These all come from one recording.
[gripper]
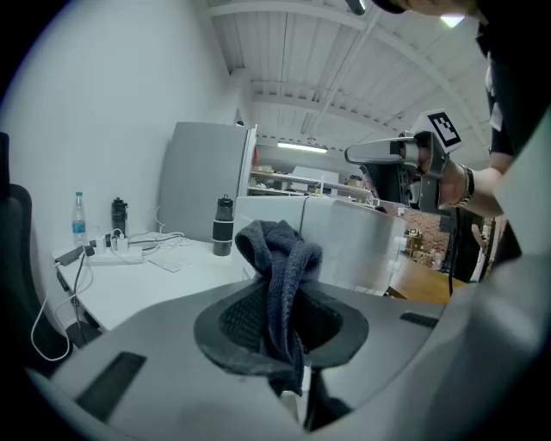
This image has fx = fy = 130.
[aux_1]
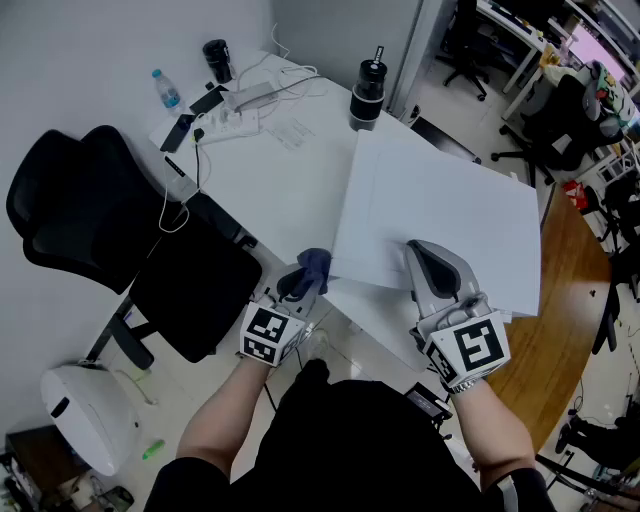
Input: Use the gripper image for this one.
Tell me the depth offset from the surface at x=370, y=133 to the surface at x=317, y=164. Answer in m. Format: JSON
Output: {"answer_m": 1.5}
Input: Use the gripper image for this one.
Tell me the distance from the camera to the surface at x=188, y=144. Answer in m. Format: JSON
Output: {"answer_m": 0.7}
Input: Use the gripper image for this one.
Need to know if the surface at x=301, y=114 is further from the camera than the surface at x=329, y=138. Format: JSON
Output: {"answer": false}
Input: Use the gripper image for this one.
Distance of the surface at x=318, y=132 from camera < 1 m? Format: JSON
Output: {"answer": false}
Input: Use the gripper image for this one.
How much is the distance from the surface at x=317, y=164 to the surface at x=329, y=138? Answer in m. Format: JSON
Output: {"answer_m": 0.9}
